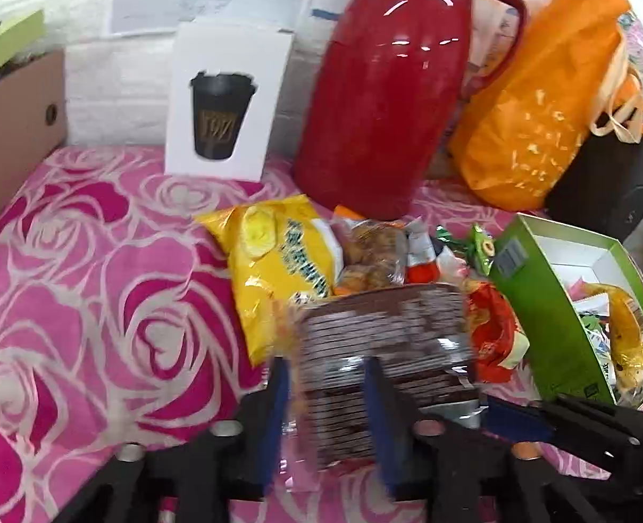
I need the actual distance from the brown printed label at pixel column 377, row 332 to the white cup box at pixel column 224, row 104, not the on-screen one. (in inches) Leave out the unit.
8.8
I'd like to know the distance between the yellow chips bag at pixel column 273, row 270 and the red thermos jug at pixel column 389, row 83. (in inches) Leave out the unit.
7.1
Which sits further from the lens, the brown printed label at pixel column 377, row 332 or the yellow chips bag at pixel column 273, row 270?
yellow chips bag
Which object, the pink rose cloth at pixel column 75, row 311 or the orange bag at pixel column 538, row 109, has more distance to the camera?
orange bag
